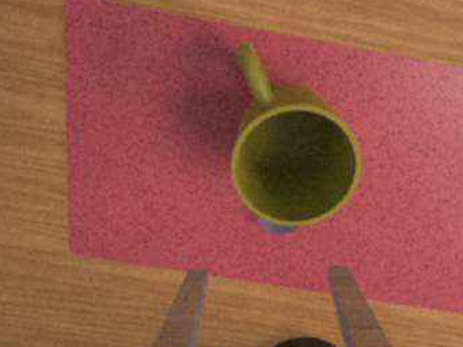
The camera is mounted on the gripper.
Question: What side-to-side motion aligns the claw with the mug?
(A) left 0.02 metres
(B) right 0.02 metres
Answer: (B) right 0.02 metres

Question: Is the point at x=87, y=285 left or right of the robot hand?
(A) left
(B) right
Answer: (A) left

Question: how far is the point at x=87, y=285 off the gripper line vertically in the hand cam
(A) up 0.16 metres
(B) down 0.16 metres
Answer: (B) down 0.16 metres

